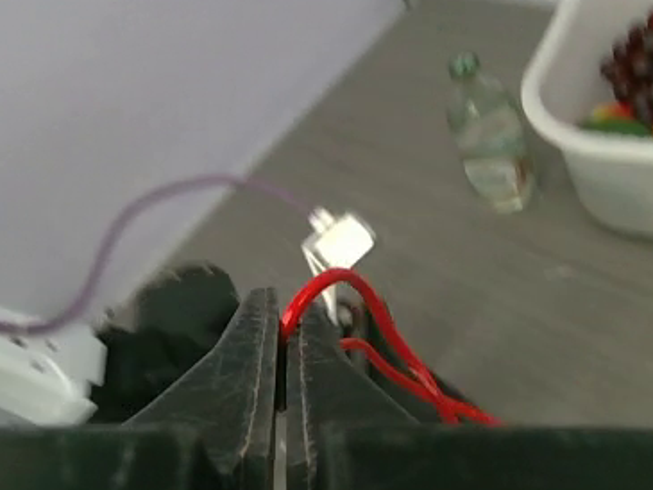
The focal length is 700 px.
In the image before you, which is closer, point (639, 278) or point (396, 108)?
point (639, 278)

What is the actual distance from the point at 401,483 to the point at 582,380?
57.2 cm

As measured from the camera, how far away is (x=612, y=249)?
0.620 m

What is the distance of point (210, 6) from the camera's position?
854 millimetres

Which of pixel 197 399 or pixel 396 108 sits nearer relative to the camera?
pixel 197 399

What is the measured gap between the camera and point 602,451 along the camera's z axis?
0.115 feet

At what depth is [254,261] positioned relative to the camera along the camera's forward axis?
2.614 ft

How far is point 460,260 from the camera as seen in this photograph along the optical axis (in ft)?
2.231

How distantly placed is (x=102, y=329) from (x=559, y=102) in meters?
0.421

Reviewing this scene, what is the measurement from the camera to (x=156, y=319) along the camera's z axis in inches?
17.14

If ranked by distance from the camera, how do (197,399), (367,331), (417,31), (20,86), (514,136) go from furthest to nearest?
1. (417,31)
2. (20,86)
3. (514,136)
4. (367,331)
5. (197,399)

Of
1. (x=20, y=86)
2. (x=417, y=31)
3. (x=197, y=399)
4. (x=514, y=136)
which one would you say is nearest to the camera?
(x=197, y=399)

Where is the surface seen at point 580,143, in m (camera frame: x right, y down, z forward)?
(0.184, -0.073, 0.513)

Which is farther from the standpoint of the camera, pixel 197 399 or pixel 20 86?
pixel 20 86

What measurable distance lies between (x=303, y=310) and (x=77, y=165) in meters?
0.746

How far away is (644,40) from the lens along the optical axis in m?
0.644

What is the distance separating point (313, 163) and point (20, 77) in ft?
1.137

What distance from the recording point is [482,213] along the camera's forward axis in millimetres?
703

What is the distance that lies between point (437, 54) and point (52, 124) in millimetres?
475

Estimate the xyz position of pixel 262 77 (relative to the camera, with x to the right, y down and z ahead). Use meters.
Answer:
(-0.088, -0.227, 0.943)

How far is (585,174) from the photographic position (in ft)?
1.810

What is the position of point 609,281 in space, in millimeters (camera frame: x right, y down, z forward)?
(239, 31, 603)
